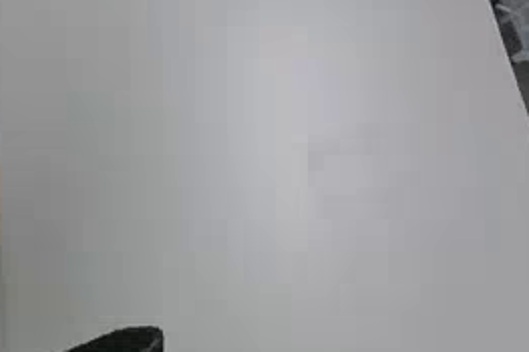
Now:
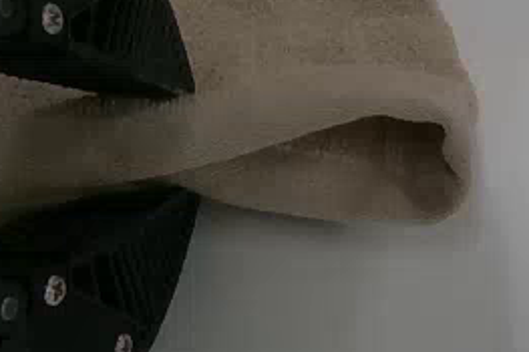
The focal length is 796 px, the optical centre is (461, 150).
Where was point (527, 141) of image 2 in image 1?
[40, 189]
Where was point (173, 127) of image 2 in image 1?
out of view
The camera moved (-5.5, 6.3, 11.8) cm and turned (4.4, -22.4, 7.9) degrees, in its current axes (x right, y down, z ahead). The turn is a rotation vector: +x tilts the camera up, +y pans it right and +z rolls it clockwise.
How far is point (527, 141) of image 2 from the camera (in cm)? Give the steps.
In image 1: (40, 189)
Lens distortion: small
Corrected for the turn = (40, 189) rotated by (-4.4, 22.4, -7.9) degrees = (394, 275)
Disparity in y = 275 - 141 = 134 px
Pixels from centre = 275 - 150 = 125 px
Depth = (focal length * move down - pixels from centre * move ahead) / disparity = (796 * 6.3 - 125 * 11.8) / 134 = (5014.8 - 1475) / 134 = 3539.8 / 134 = 26.4 cm
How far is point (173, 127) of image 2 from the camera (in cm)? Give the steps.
In image 1: out of view, so can't triangulate
Estimated depth ~ 18.4 cm
